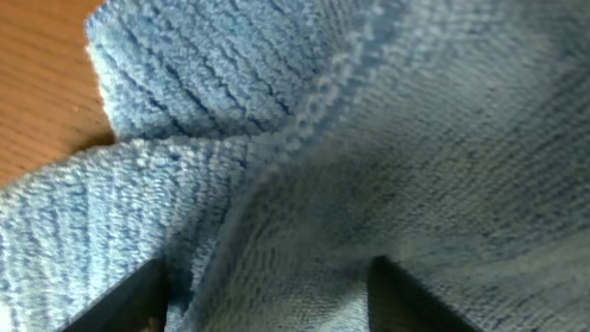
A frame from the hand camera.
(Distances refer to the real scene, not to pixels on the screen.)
1. how far away is pixel 431,50 from pixel 173,19
Use a full sentence.
Pixel 173,19 and pixel 431,50 sit about 2.4 inches from each other.
2. How far into the scene is pixel 425,150, counting from the camera? Use a full sentence.
The range from the camera to pixel 425,150 is 3.7 inches.
3. Camera-to-pixel 277,141 range? Use a full sentence.
Measured from the camera, pixel 277,141 is 3.8 inches away.
